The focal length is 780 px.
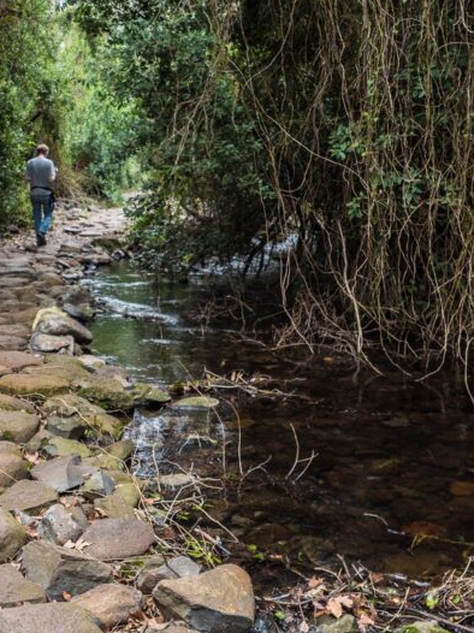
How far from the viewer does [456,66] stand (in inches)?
198

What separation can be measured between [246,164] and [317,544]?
409 cm

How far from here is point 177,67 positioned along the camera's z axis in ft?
22.7

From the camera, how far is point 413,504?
142 inches

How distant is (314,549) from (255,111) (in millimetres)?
4115

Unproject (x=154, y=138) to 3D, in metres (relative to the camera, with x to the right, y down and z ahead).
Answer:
(-0.79, -1.69, 7.40)

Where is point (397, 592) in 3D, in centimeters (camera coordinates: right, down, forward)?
(58, 100, 288)

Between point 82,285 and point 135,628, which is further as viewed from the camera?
point 82,285

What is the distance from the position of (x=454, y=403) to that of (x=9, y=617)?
11.1 feet

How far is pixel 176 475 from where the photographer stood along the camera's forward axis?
12.5 ft

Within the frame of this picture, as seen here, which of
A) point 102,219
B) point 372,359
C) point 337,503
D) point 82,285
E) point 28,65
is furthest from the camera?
point 102,219

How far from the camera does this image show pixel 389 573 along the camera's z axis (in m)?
3.02

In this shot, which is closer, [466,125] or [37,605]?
[37,605]

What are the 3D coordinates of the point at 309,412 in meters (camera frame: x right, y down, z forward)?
(0.44, 0.59, 4.83)

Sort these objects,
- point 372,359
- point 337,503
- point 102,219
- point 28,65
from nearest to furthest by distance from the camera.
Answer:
point 337,503, point 372,359, point 28,65, point 102,219

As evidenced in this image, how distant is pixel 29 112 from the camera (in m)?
13.8

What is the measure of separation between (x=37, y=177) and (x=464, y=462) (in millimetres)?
8810

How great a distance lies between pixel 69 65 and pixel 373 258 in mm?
13057

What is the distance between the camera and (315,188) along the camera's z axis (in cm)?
634

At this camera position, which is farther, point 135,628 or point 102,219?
point 102,219

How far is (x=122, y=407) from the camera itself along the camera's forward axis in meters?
4.78

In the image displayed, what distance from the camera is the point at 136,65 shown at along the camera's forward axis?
727cm

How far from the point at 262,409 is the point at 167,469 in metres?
1.06
